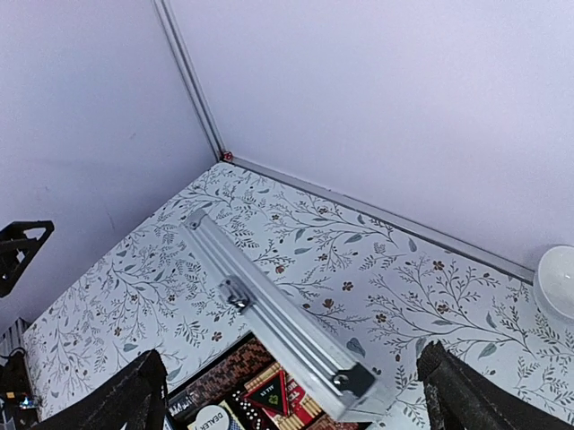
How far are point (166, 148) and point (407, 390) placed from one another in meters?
0.742

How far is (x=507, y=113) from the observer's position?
28.3cm

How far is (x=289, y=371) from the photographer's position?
0.146 metres

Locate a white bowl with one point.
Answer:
(558,282)

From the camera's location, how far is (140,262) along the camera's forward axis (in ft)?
1.942

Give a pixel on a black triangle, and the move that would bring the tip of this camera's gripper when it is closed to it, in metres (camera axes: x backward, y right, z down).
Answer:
(271, 396), offset (-0.229, -0.022, 0.168)

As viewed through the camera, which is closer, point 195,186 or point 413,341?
point 413,341

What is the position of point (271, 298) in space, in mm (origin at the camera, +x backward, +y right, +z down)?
(-179, -10, 51)

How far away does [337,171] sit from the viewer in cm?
57.8

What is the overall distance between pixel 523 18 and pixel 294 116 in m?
0.425

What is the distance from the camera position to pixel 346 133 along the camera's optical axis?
1.631ft

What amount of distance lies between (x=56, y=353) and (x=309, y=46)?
2.430ft

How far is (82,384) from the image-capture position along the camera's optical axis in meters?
0.397

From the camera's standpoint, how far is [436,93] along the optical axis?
0.337 m

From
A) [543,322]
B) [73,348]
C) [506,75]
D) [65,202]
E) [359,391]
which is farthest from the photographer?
[65,202]

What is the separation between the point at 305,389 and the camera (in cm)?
13.9

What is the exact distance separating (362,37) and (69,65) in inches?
22.93

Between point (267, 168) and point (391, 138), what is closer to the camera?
point (391, 138)

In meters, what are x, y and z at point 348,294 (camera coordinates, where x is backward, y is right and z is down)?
(-0.436, 0.088, 0.120)
